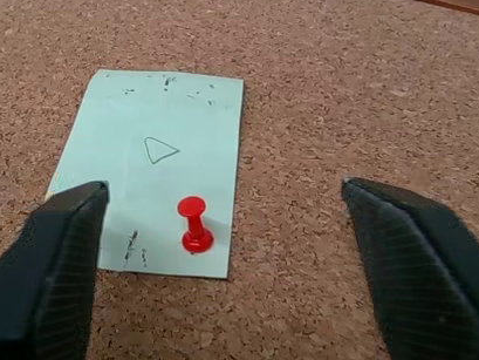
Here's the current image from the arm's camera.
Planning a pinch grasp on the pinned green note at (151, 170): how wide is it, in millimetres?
51 millimetres

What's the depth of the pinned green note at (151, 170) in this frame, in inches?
5.1 inches

